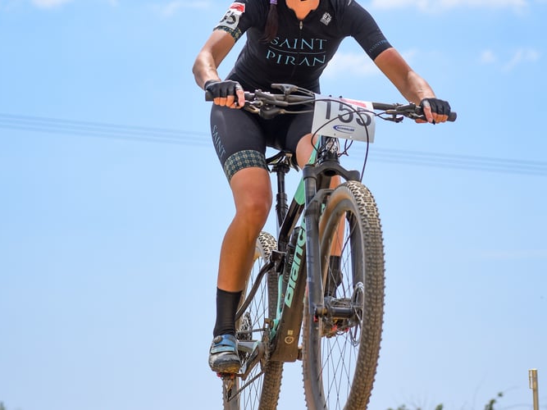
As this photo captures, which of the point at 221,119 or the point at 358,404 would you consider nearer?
the point at 358,404

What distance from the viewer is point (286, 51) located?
10281 mm

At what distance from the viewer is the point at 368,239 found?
7686 millimetres

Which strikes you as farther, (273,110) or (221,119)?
(221,119)

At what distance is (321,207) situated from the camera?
8.89 meters

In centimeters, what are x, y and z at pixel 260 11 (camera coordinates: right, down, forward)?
(-8, -112, 1002)

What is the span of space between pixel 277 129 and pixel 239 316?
1.44 m

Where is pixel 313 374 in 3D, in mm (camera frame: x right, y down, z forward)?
(208, 878, 9015)

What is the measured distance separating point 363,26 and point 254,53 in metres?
0.74

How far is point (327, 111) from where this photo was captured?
8.59 m

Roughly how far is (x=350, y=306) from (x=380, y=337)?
2.21 ft

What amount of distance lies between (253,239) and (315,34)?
1310mm

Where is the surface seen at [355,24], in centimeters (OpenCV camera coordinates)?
(48, -107, 1026)

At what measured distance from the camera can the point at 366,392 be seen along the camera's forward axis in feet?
25.3

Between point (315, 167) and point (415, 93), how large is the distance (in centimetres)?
95

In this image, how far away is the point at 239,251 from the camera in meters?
9.81

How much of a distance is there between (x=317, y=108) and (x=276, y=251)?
1.94m

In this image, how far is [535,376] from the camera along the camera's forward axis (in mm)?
11238

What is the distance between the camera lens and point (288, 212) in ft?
33.0

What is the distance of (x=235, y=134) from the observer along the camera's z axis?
9.91 m

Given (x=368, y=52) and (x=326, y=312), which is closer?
(x=326, y=312)
